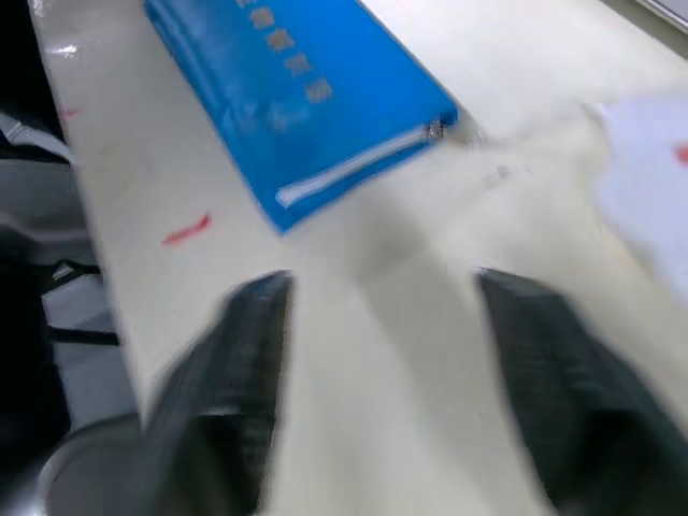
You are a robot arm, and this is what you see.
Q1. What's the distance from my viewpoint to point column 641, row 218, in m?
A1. Roughly 0.150 m.

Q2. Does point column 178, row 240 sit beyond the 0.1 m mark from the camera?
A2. Yes.

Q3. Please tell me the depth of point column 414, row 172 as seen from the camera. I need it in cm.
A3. Point column 414, row 172 sits about 16.8 cm away.

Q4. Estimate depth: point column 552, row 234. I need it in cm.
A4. That's 15.2 cm.

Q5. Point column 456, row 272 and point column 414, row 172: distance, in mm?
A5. Looks like 45 mm.

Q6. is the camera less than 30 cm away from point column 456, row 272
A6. Yes.

